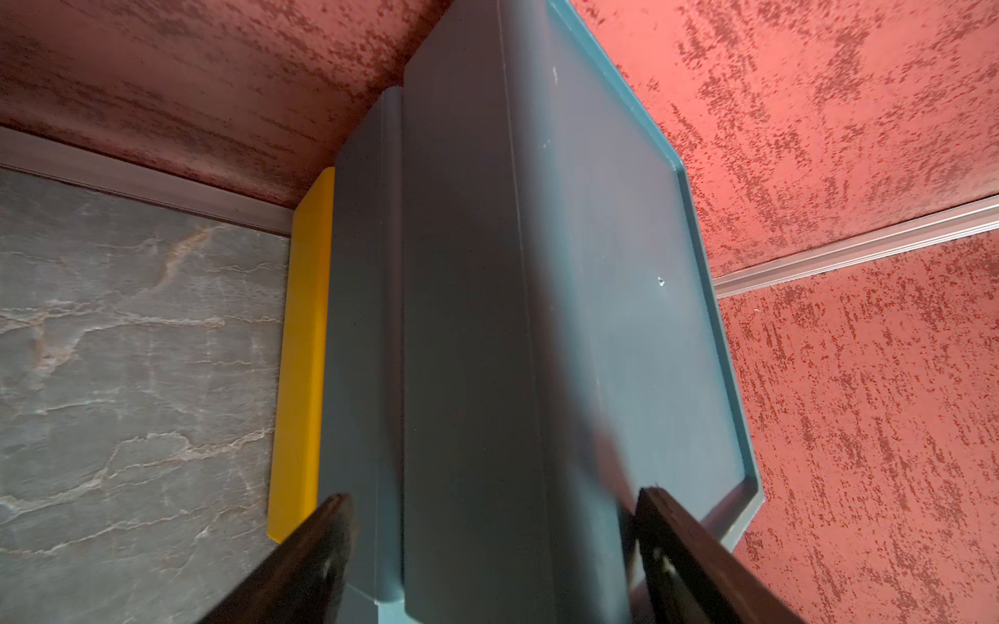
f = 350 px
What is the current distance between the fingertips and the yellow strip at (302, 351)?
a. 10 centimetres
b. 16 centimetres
b

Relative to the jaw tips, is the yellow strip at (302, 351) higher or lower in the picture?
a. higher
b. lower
a

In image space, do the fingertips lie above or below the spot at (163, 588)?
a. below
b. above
b

